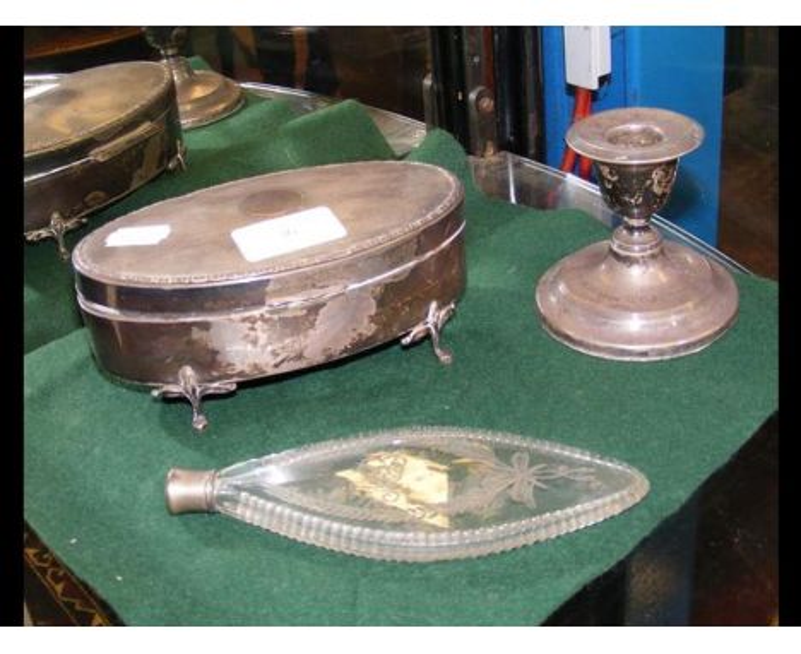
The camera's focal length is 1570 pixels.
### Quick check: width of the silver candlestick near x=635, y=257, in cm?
7.8 centimetres

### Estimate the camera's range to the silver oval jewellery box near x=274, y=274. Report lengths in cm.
63.5 centimetres

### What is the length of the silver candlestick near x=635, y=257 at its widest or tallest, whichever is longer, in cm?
11.0 centimetres

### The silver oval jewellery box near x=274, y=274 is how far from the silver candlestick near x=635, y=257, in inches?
6.5 inches

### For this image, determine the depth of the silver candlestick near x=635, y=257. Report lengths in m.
0.692 metres

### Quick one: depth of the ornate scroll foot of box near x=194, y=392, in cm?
65.9 centimetres

